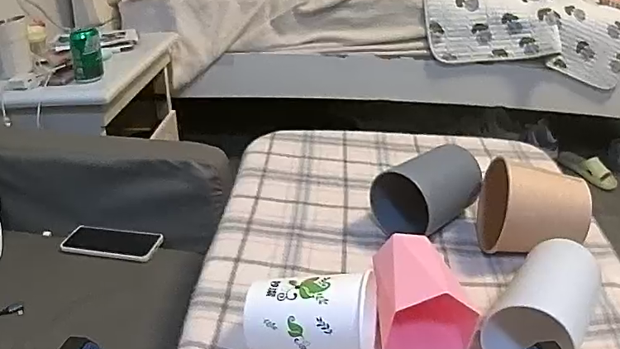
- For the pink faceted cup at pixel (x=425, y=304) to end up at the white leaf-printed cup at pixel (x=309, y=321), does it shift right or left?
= left
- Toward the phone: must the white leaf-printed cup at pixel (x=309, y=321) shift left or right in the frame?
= left
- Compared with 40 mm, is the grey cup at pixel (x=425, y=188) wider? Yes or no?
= Yes.
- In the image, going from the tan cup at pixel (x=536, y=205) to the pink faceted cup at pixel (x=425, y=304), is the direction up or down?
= down
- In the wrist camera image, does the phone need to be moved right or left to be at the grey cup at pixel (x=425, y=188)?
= right
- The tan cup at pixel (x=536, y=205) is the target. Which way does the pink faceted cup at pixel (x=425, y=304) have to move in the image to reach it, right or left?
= right
